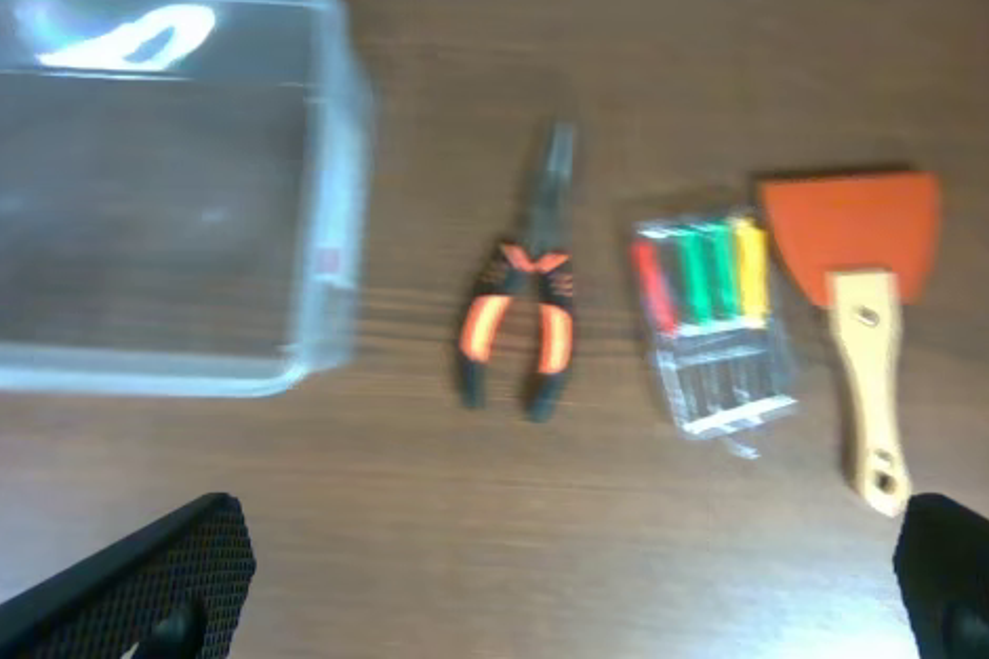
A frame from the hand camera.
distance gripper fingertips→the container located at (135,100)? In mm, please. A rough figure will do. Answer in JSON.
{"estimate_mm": 419}
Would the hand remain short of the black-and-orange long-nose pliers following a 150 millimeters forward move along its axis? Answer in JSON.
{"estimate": true}
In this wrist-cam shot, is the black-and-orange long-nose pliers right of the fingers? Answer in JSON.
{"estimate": false}
